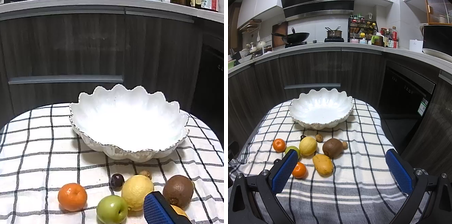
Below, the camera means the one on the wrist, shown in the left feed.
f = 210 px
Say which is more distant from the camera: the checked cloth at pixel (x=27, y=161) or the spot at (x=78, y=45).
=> The spot at (x=78, y=45)
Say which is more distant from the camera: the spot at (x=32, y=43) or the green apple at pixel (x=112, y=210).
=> The spot at (x=32, y=43)
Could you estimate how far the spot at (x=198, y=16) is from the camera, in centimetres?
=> 88.2 cm
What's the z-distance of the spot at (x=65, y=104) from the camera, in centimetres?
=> 63.4 cm
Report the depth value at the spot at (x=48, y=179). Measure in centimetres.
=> 36.4 cm
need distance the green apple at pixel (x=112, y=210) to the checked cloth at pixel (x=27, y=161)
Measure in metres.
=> 0.221 m
